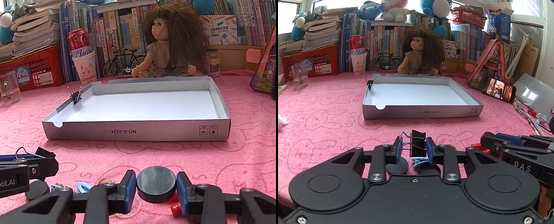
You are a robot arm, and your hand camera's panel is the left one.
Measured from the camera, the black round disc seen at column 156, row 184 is 13 centimetres away.
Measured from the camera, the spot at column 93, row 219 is 6 centimetres away.
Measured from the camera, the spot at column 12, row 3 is 83 centimetres away.
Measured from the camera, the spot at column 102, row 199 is 8 centimetres away.
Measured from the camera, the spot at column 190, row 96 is 45 centimetres away.
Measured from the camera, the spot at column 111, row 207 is 9 centimetres away.
